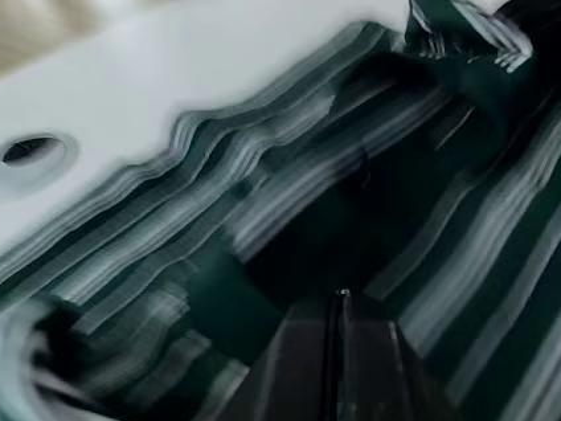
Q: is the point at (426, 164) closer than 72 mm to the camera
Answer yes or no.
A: No.
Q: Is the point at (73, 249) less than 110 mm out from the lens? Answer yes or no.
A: No.
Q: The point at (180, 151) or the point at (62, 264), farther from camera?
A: The point at (180, 151).
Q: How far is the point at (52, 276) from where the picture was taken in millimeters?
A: 183 mm.
